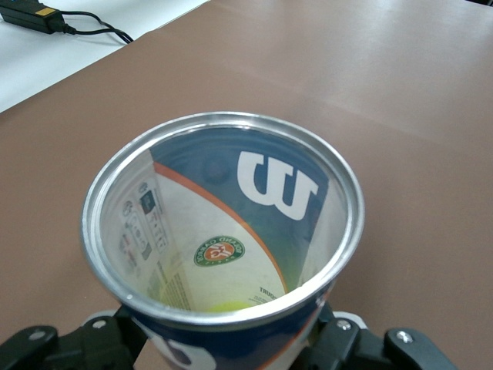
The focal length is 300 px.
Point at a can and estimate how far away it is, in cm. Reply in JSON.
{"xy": [221, 223], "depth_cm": 16.7}
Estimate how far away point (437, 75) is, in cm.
56.6
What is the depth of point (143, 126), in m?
0.40
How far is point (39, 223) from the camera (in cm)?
29.9
